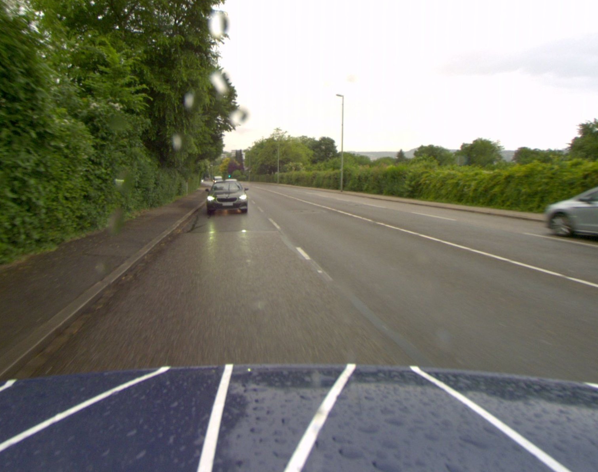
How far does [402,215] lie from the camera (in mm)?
16568

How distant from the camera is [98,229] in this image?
921 cm

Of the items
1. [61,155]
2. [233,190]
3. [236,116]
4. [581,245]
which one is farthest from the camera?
[236,116]

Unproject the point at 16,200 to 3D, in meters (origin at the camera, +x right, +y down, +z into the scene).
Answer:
(-4.57, -0.52, 5.09)

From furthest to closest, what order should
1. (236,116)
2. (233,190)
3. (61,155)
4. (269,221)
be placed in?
(236,116)
(233,190)
(269,221)
(61,155)

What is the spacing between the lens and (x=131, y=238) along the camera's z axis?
891 cm

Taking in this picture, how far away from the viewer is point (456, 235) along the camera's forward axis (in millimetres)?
11027

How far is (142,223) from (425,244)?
876 cm

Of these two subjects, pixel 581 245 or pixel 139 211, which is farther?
pixel 139 211

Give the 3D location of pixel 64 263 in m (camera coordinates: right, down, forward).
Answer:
(-4.31, 0.54, 6.08)

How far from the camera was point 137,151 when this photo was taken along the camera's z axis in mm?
11799

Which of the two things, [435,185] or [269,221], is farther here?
[435,185]

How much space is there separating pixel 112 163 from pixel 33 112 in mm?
4303

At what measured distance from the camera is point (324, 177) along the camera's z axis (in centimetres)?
5144

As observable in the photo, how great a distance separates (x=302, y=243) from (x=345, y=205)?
12.9 m

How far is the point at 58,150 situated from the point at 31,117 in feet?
5.83

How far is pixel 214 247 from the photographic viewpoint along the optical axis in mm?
8899

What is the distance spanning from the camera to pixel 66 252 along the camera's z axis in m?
6.92

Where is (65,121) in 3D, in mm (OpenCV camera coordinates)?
(-5468, -2616, 7325)

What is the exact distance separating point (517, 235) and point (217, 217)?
10.4m

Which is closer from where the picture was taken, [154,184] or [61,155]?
[61,155]

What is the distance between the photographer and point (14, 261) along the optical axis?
5.39 m

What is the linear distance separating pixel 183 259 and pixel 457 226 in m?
9.33
